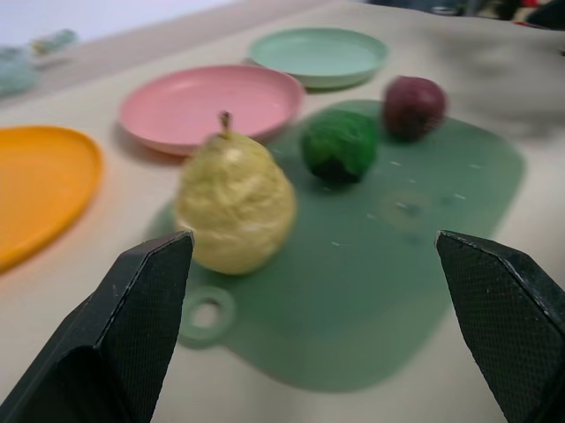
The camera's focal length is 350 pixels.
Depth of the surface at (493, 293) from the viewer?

The surface at (493, 293) lies at roughly 7.5 centimetres from the camera.

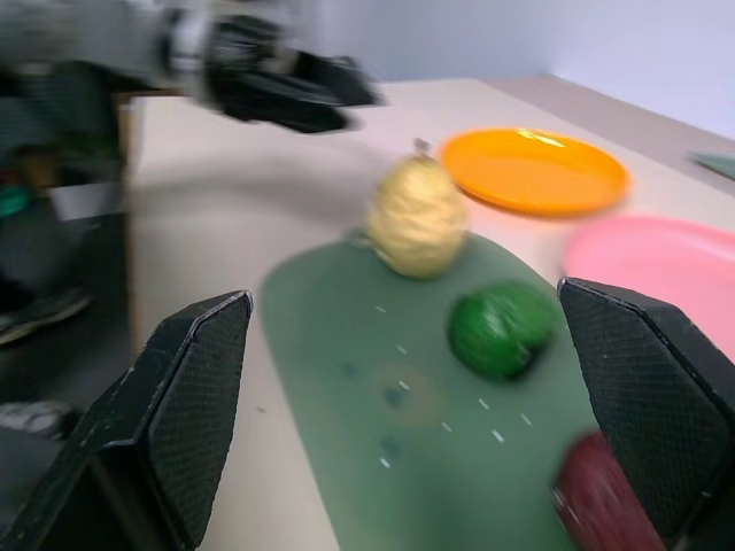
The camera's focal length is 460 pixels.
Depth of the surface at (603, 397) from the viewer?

The surface at (603, 397) lies at roughly 8.3 centimetres from the camera.

